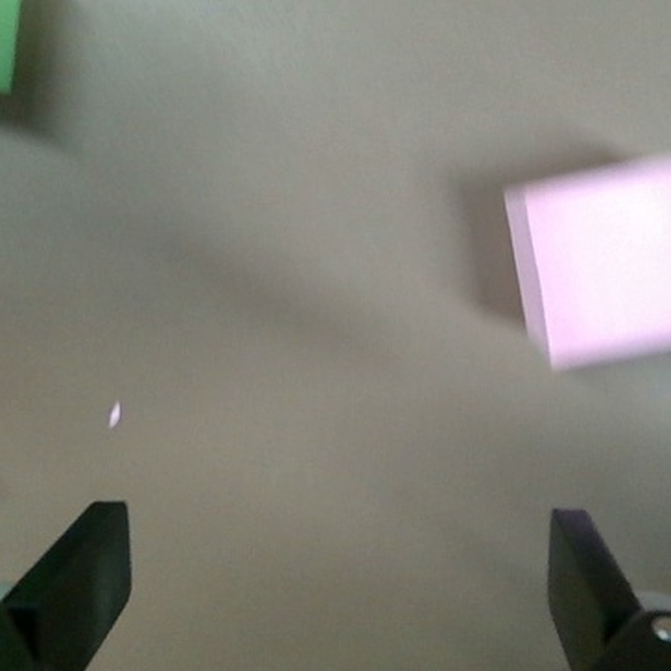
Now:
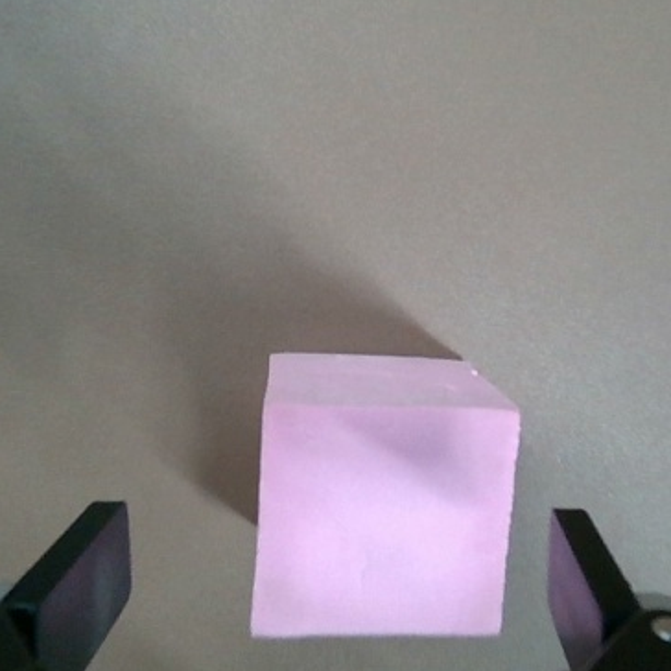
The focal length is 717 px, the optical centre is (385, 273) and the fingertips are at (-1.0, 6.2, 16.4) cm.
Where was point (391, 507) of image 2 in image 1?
[631, 248]
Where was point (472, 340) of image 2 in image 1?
[657, 140]
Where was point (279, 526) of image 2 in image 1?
[556, 281]
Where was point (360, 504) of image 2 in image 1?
[608, 255]
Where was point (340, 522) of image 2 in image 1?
[597, 270]
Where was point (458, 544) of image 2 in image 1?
out of view
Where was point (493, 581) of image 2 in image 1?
out of view
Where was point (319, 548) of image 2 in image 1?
[587, 289]
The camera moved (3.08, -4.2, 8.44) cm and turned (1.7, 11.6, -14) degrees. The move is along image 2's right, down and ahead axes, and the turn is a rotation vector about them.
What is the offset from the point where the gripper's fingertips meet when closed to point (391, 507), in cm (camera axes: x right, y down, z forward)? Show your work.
Match in image 1: (631, 248)
Lens distortion: small
With the camera's turn undone = (631, 248) rotated by (-1.7, -11.6, 14) degrees = (475, 310)
Disparity in y = 310 − 507 = -197 px
Pixels from centre = 310 − 273 = 37 px
Depth = (focal length × move down − pixels from centre × move ahead) ÷ disparity = (717 × (-4.2) − 37 × 8.44) ÷ (-197) = (-3011.4 − 312.28) ÷ (-197) = -3323.68 ÷ (-197) = 16.9 cm
Right of the camera = (x − centre x) × depth ÷ focal length = (391 − 385) × 16.9 ÷ 717 = 0.1 cm
Down from the camera = (y − centre y) × depth ÷ focal length = (507 − 273) × 16.9 ÷ 717 = 5.5 cm
Offset = (right, down, depth) − fingertips = (0.1, 5.5, 16.9) − (-1.0, 6.2, 16.4) = (1.1, -0.7, 0.5) cm
If I closed now, would that point be between the fingertips? maybe
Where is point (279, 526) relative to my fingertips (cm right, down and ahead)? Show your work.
Match in image 1: (556, 281)
Lens distortion: small
With the camera's turn undone = (556, 281) rotated by (-1.7, -11.6, 14) degrees = (400, 324)
Disparity in y = 324 − 526 = -202 px
Pixels from centre = 324 − 273 = 51 px
Depth = (focal length × move down − pixels from centre × move ahead) ÷ disparity = (717 × (-4.2) − 51 × 8.44) ÷ (-202) = (-3011.4 − 430.44) ÷ (-202) = -3441.84 ÷ (-202) = 17.0 cm
Right of the camera = (x − centre x) × depth ÷ focal length = (279 − 385) × 17.0 ÷ 717 = -2.5 cm
Down from the camera = (y − centre y) × depth ÷ focal length = (526 − 273) × 17.0 ÷ 717 = 6.0 cm
Offset = (right, down, depth) − fingertips = (-2.5, 6.0, 17.0) − (-1.0, 6.2, 16.4) = (-1.5, -0.2, 0.6) cm
If I closed now, would that point be between the fingertips? maybe
